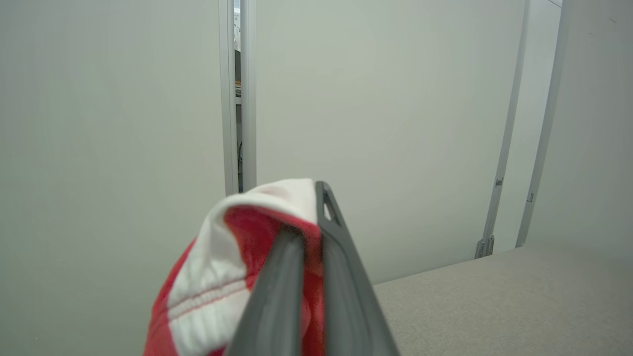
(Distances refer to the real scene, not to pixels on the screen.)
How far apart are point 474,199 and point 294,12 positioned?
0.952 metres

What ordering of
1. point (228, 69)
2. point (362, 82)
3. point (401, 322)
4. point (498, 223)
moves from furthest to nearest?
point (498, 223) > point (362, 82) > point (228, 69) > point (401, 322)

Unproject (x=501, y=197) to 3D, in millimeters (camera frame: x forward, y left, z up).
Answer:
(1031, -820, -90)

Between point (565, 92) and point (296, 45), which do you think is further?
point (565, 92)

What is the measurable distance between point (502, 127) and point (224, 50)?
1040 millimetres

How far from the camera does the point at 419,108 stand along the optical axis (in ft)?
2.478

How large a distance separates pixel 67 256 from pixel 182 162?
12.04 inches

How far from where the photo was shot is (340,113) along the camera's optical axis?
2.161 ft

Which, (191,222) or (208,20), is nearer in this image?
(208,20)

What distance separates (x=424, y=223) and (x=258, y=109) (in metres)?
0.712

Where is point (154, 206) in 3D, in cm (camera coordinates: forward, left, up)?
(53.5, 35.8, -6.8)

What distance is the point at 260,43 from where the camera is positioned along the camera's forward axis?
545 mm

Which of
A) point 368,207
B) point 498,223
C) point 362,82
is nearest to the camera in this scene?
point 362,82

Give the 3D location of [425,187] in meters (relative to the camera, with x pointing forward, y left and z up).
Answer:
(0.852, -0.396, -0.038)

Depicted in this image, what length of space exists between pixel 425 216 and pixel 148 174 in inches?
34.30

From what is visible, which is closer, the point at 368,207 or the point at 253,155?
the point at 253,155

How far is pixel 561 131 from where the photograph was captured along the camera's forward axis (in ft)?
2.693

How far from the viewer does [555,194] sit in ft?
2.817

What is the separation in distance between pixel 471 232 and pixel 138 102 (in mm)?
1240

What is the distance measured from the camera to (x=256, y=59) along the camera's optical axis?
0.551 metres

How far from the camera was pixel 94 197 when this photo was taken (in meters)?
0.484

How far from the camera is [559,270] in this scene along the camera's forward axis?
0.594 m

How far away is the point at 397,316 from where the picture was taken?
448 mm
